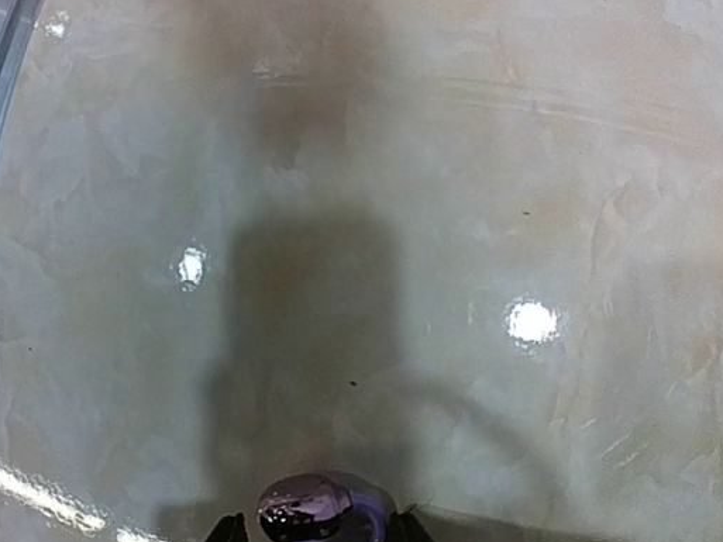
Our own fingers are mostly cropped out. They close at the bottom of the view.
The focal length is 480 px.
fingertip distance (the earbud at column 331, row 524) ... 1.0 cm
